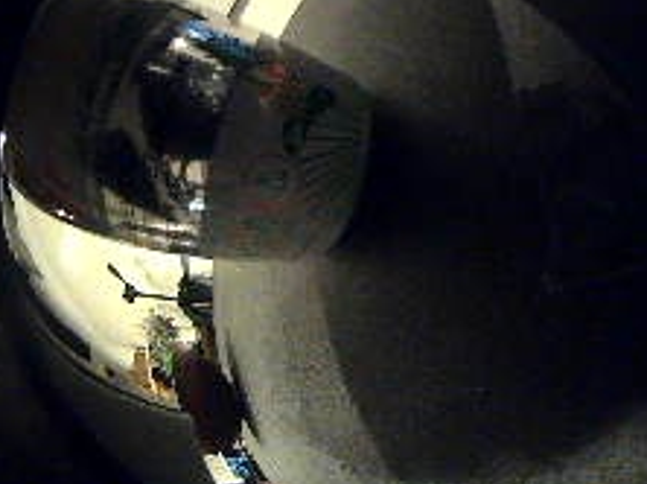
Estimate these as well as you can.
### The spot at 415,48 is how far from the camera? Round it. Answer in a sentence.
It's about 4 cm away.

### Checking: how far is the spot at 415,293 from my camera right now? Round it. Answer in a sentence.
Its depth is about 5 cm.

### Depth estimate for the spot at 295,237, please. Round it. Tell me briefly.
About 7 cm.

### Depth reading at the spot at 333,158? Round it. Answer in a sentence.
The depth is 6 cm.

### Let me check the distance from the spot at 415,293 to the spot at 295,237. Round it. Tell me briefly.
Roughly 4 cm.

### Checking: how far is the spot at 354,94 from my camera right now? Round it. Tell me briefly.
About 6 cm.

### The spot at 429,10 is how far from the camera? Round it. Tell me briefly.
4 cm.

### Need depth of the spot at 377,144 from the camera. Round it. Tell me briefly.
About 6 cm.

